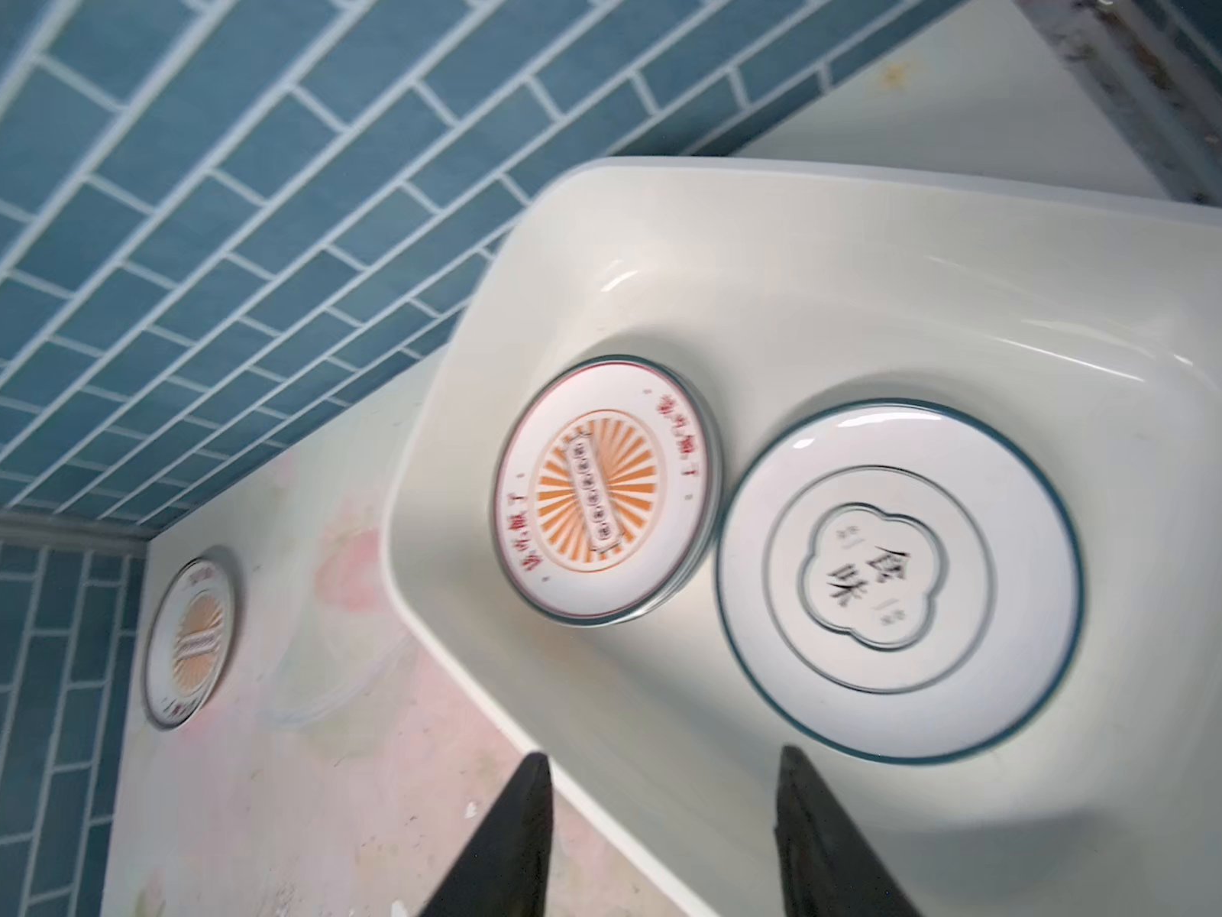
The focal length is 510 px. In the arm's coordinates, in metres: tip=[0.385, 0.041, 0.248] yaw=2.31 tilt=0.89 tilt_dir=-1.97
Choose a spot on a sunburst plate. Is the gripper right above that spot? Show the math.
Sunburst plate: at (606, 487)
Going straight down, the gripper lands at: (836, 695)
Error right in the picture ≈ -0.141 m
Error up in the picture ≈ 0.124 m
Picture right, in the arm's axes = (cos(yaw), sin(yaw)) = (cos(2.31), sin(2.31)) = (-0.674, 0.739)
Picture up, in the arm's axes = (-sin(yaw), cos(yaw)) = (-0.739, -0.674)
Move = error right × picture right + error up × picture up = -0.141 × (-0.674, 0.739) + 0.124 × (-0.739, -0.674) = (0.003, -0.188) m
New position = tip + move = (0.385, 0.041) + (0.003, -0.188) = (0.388, -0.147) m
Distance to move = √(0.003² + (-0.188)²) = 0.188 m
Lined up (within 0.02 m)? 0.188 ≥ 0.02, so no
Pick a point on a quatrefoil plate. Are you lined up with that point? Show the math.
Quatrefoil plate: at (896, 575)
Going straight down, the gripper lands at: (836, 695)
Error right in the picture ≈ 0.038 m
Error up in the picture ≈ 0.060 m
Picture right, in the arm's axes = (cos(yaw), sin(yaw)) = (cos(2.31), sin(2.31)) = (-0.674, 0.739)
Picture up, in the arm's axes = (-sin(yaw), cos(yaw)) = (-0.739, -0.674)
Move = error right × picture right + error up × picture up = 0.038 × (-0.674, 0.739) + 0.060 × (-0.739, -0.674) = (-0.070, -0.012) m
New position = tip + move = (0.385, 0.041) + (-0.070, -0.012) = (0.315, 0.029) m
Distance to move = √((-0.070)² + (-0.012)²) = 0.071 m
Lined up (within 0.02 m)? 0.071 ≥ 0.02, so no
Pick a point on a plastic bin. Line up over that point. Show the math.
Plastic bin: at (861, 261)
Going straight down, the gripper lands at: (836, 695)
Error right in the picture ≈ 0.042 m
Error up in the picture ≈ 0.231 m
Picture right, in the arm's axes = (cos(yaw), sin(yaw)) = (cos(2.31), sin(2.31)) = (-0.674, 0.739)
Picture up, in the arm's axes = (-sin(yaw), cos(yaw)) = (-0.739, -0.674)
Move = error right × picture right + error up × picture up = 0.042 × (-0.674, 0.739) + 0.231 × (-0.739, -0.674) = (-0.199, -0.125) m
New position = tip + move = (0.385, 0.041) + (-0.199, -0.125) = (0.186, -0.084) m
Distance to move = √((-0.199)² + (-0.125)²) = 0.235 m
Lined up to begin with (within 0.02 m)? 0.235 ≥ 0.02, so no
